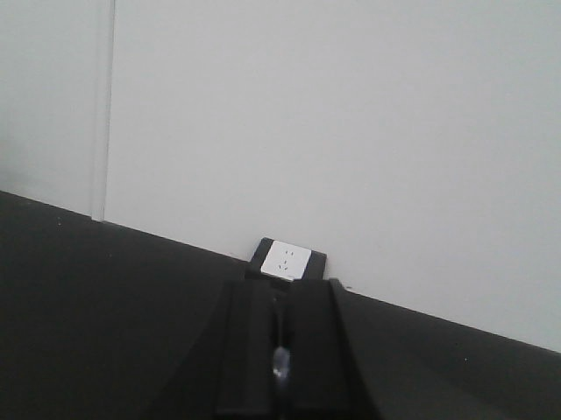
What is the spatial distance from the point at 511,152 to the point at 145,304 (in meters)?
0.693

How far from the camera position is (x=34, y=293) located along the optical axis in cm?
70.6

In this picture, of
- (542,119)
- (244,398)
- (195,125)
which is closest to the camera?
(244,398)

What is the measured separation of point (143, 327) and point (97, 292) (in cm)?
13.1

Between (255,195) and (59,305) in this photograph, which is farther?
(255,195)

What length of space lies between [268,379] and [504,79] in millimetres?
822

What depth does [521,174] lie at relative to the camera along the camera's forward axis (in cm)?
78.2

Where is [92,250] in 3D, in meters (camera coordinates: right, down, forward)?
(-0.388, 0.109, 0.897)

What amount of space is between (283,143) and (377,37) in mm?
272

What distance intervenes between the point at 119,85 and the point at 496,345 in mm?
946

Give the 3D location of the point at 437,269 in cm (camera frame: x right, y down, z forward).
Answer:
(31.2, 14.3, 85.9)

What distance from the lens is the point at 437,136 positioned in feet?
2.656

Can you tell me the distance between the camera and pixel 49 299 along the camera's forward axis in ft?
2.277

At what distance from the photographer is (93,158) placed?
41.24 inches

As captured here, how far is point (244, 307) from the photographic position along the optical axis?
4.02 inches

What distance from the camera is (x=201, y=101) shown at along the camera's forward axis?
935 millimetres

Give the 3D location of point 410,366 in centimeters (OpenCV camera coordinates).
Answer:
(2.4, 3.2, 8.1)

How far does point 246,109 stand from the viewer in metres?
0.909

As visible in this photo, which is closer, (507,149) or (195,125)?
(507,149)

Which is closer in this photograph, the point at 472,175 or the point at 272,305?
the point at 272,305

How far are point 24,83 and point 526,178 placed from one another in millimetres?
1132

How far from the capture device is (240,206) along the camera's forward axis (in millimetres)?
959

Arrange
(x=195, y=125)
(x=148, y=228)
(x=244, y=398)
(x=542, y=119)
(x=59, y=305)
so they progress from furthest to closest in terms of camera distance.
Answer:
(x=148, y=228)
(x=195, y=125)
(x=542, y=119)
(x=59, y=305)
(x=244, y=398)
